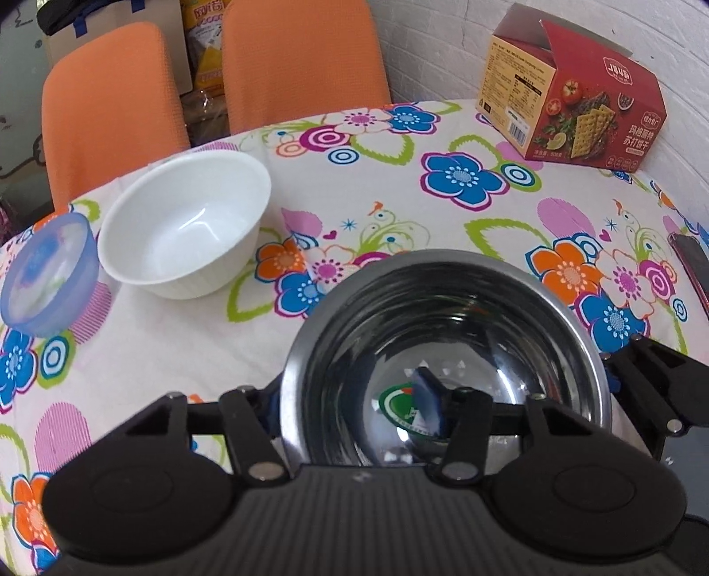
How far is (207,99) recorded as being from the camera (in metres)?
0.742

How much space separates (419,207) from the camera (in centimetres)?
24.0

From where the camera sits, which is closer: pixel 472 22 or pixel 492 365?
pixel 492 365

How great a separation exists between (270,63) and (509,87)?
1.720 ft

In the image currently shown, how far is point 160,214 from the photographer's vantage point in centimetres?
19.5

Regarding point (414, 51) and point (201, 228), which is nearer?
point (201, 228)

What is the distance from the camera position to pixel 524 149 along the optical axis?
29.2 cm

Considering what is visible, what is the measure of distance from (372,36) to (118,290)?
747 millimetres

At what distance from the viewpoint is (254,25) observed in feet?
1.603

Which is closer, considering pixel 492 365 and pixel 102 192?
pixel 492 365

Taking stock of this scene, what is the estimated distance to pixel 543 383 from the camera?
14.2 centimetres

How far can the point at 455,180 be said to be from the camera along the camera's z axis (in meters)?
0.265

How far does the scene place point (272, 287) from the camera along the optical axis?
0.194 m

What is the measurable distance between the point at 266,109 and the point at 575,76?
60.7 centimetres

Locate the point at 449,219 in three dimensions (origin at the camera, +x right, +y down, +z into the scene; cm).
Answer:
(6.2, -5.6, 23.6)

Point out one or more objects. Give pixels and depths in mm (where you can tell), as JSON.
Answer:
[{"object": "translucent blue bowl", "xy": [47, 275]}, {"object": "empty white ribbed bowl", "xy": [186, 222], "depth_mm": 215}, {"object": "shiny steel bowl", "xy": [448, 319], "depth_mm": 158}]

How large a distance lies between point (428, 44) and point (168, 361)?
866mm

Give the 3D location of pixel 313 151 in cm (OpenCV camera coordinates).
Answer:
(-4.8, -13.0, 27.8)
